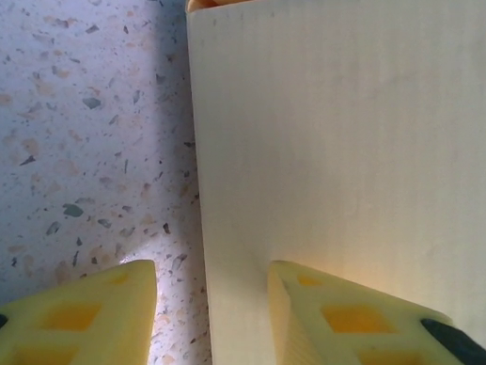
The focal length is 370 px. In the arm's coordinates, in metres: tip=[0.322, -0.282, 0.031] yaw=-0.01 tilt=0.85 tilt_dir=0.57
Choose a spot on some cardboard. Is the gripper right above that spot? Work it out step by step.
Cardboard: at (350, 100)
Going straight down, the gripper lands at: (165, 258)
Gap right in the picture: about 0.015 m
Gap up in the picture: about 0.045 m
Picture right, in the arm's axes = (cos(yaw), sin(yaw)) = (cos(-0.01), sin(-0.01)) = (1.000, -0.010)
Picture up, in the arm's axes = (-sin(yaw), cos(yaw)) = (0.010, 1.000)
Move = gap right * picture right + gap up * picture up = 0.015 * (1.000, -0.010) + 0.045 * (0.010, 1.000) = (0.015, 0.045) m
Target = tip + move = (0.322, -0.282) + (0.015, 0.045) = (0.337, -0.237) m
Distance to move = sqrt(0.015^2 + 0.045^2) = 0.047 m
Lined up (within 0.02 m)? 0.047 >= 0.02, so no
